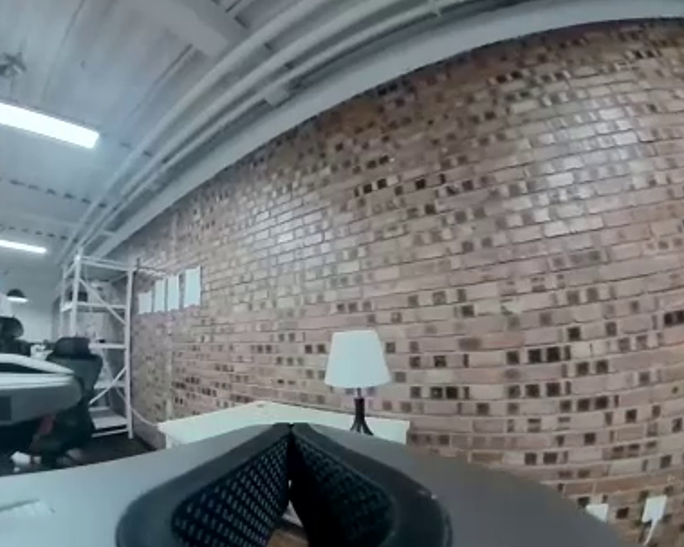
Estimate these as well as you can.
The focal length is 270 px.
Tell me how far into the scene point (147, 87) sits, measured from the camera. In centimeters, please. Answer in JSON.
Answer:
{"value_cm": 154.3}
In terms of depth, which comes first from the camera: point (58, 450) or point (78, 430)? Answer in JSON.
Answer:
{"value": "point (58, 450)"}
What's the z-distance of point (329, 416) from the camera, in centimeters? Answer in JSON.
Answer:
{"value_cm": 108.5}
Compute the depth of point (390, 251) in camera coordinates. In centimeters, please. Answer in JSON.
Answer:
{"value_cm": 117.7}
